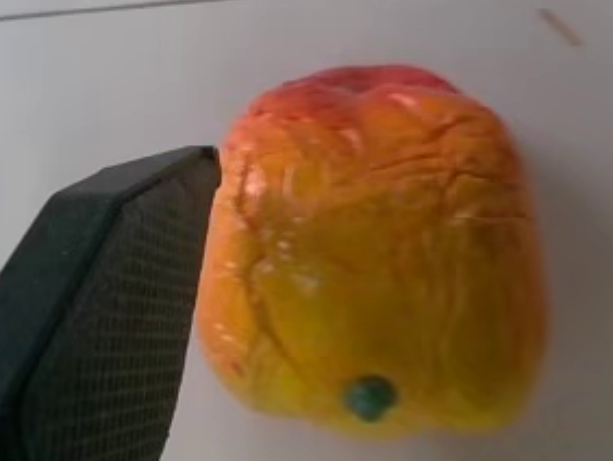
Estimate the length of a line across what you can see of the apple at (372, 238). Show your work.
True span ~ 5.6 cm
Opposite edges: (372, 66), (372, 435)
Apparent span = 435 - 66 = 369 px
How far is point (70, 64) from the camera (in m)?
0.17
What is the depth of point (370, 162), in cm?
12.0
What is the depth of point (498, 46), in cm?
17.5
